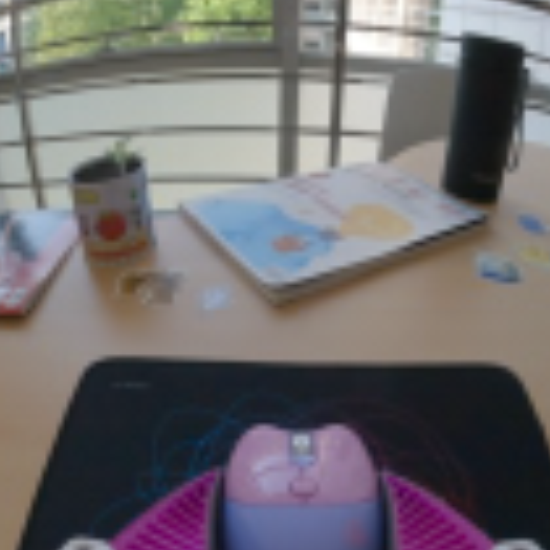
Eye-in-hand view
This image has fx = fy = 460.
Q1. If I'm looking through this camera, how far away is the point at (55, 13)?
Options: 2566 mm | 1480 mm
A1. 1480 mm

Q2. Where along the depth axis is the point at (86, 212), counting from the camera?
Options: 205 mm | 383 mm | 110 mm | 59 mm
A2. 383 mm

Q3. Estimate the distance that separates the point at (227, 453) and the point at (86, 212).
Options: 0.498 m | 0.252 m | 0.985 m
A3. 0.252 m

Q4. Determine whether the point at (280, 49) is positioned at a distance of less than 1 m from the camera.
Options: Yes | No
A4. No

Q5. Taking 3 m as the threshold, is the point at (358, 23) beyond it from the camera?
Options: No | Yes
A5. No

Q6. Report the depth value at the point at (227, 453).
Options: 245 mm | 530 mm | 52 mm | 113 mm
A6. 245 mm

